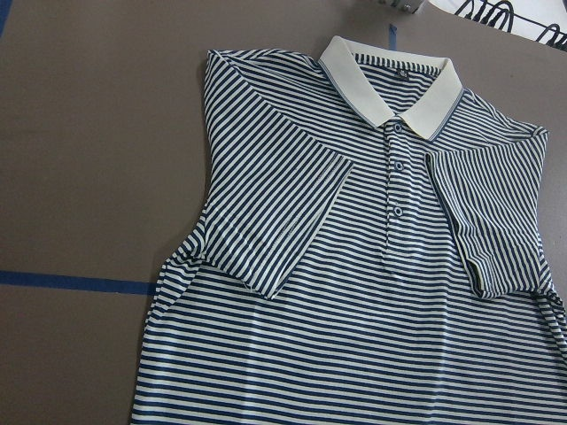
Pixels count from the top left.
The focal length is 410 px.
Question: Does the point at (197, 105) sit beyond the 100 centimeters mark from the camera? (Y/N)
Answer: N

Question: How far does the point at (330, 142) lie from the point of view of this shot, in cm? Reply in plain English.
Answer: 42.6 centimeters, roughly.

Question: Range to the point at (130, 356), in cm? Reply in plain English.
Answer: That's 30.8 centimeters.

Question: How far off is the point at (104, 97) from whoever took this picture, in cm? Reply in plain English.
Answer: The depth is 36.3 centimeters.

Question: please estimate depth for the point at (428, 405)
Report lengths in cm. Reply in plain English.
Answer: Looks like 36.3 centimeters.

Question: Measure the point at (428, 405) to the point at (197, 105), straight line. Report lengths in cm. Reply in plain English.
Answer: My estimate is 34.4 centimeters.

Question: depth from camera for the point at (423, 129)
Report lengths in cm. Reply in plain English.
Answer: Somewhere near 46.0 centimeters.

